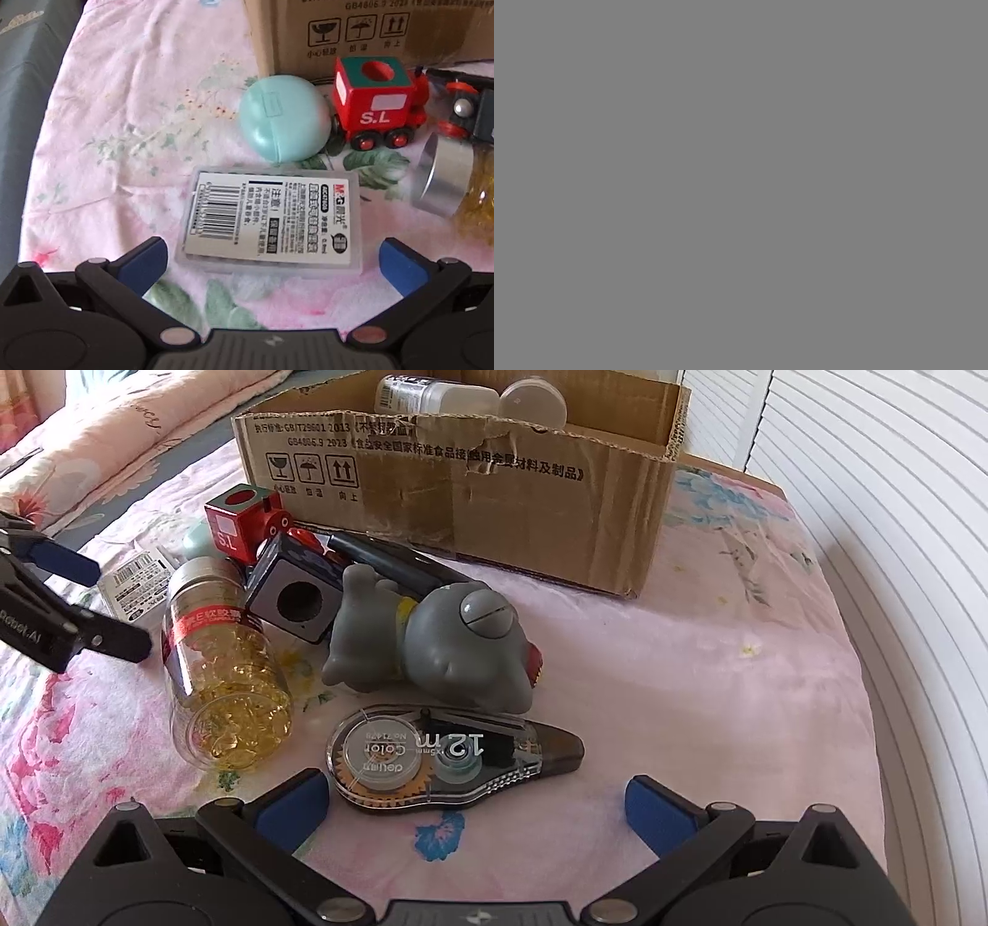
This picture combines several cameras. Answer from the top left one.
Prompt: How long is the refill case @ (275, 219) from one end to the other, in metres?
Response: I'd say 0.086 metres.

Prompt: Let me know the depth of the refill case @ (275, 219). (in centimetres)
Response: The camera is 15.5 centimetres from the refill case @ (275, 219).

